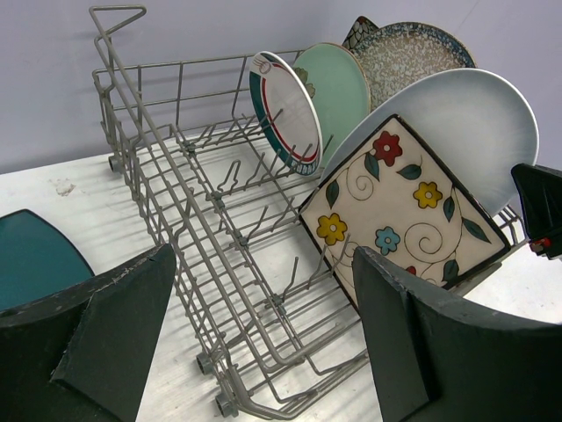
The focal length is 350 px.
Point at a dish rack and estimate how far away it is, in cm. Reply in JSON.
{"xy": [276, 324], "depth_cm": 47.2}
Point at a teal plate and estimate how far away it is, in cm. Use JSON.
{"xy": [41, 264], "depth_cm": 43.4}
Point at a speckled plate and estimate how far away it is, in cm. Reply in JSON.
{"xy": [402, 53], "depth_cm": 50.9}
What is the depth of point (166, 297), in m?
0.141
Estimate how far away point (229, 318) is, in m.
0.460
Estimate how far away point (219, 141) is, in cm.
60.8
